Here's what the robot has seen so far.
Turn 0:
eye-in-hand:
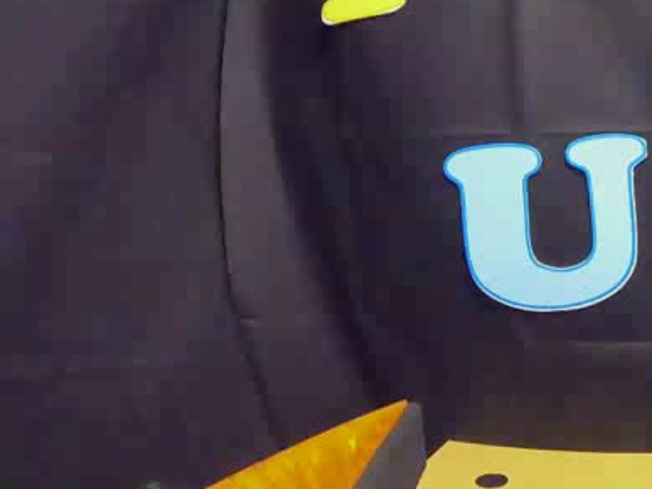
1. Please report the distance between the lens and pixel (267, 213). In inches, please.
42.4 inches.
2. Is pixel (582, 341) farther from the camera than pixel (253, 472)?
Yes.
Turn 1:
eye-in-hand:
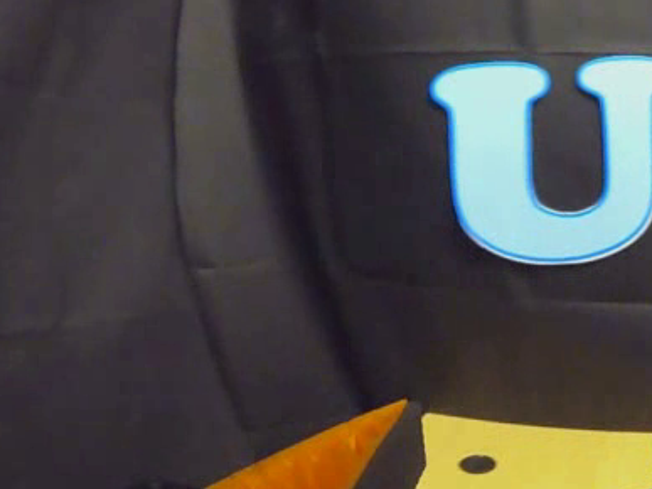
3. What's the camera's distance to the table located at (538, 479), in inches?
23.7 inches.
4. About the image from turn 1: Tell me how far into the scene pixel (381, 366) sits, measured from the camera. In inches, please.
36.0 inches.
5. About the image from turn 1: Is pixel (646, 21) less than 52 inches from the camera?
Yes.
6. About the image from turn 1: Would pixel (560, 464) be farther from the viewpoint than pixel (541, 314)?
No.
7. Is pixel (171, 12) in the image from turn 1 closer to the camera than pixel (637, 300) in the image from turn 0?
No.
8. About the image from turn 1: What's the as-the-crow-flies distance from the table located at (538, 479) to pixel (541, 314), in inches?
10.8 inches.
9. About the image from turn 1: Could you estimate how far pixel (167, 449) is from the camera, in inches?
33.0 inches.
